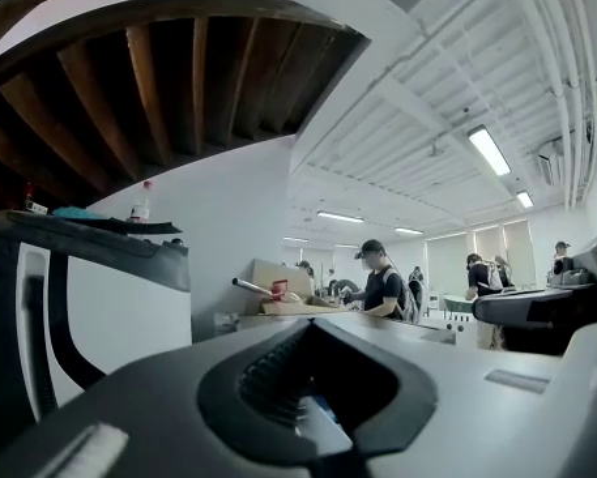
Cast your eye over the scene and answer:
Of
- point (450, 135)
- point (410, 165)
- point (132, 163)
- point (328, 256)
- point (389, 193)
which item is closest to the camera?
point (132, 163)

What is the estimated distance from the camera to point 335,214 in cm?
431.7

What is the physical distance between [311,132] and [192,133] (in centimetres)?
111.2

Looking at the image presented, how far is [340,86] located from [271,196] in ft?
3.806

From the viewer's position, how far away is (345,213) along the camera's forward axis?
4.394 m

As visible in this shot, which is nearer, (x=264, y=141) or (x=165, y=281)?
(x=165, y=281)

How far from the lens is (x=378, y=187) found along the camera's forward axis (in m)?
3.315

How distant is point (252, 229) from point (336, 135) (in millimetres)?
1506

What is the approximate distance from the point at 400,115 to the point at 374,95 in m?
0.415

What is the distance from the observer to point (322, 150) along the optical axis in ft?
8.174

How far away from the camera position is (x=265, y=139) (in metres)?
1.811

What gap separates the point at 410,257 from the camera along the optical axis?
16.435 feet

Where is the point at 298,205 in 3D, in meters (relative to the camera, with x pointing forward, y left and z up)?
(4.347, 0.005, 0.747)

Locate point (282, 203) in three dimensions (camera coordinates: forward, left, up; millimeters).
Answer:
(1967, 161, 364)

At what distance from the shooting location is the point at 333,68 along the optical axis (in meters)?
1.217

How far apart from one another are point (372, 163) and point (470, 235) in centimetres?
367.3

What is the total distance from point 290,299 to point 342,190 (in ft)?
9.131

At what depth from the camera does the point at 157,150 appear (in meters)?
1.174

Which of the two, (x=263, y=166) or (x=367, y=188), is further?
(x=367, y=188)

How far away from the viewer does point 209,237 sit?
1.600 m

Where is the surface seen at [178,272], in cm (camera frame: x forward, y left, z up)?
(43.9, 29.0, -8.3)

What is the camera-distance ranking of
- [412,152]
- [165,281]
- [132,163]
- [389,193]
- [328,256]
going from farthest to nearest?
[328,256] → [389,193] → [412,152] → [132,163] → [165,281]
